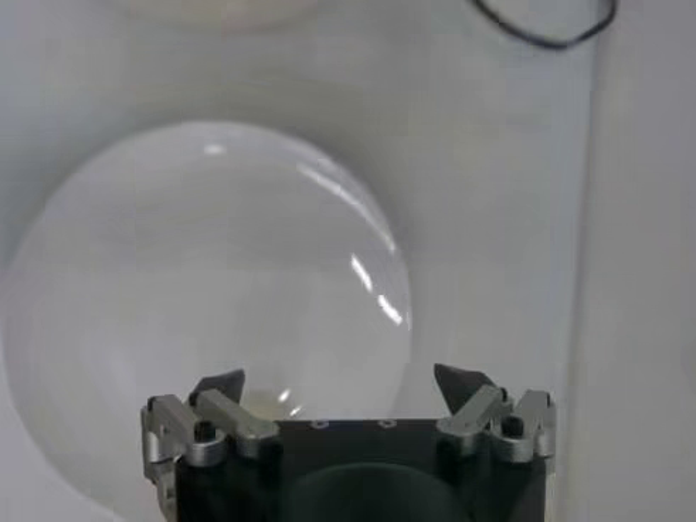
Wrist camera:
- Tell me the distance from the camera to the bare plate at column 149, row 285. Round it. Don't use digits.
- thirty-five centimetres
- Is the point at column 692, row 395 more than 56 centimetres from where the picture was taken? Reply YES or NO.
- NO
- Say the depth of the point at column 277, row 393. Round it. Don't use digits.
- thirty-nine centimetres
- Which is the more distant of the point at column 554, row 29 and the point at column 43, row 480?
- the point at column 554, row 29
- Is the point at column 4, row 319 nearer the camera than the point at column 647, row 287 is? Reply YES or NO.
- YES
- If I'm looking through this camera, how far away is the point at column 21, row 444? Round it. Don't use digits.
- thirty-three centimetres
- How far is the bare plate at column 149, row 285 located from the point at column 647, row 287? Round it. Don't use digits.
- forty-four centimetres
